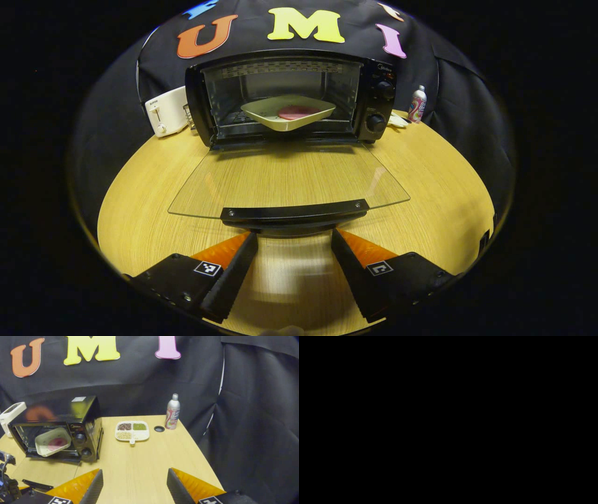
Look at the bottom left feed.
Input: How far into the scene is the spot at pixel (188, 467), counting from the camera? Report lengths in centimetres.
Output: 41.9 centimetres, roughly.
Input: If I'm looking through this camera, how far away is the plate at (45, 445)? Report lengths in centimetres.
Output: 35.9 centimetres from the camera.
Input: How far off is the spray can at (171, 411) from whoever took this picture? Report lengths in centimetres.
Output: It's roughly 60.2 centimetres from the lens.
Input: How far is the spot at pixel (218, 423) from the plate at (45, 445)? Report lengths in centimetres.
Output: I get 108.6 centimetres.
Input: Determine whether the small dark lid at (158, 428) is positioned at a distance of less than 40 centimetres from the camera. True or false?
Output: false
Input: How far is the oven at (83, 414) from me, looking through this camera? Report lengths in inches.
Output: The depth is 13.7 inches.
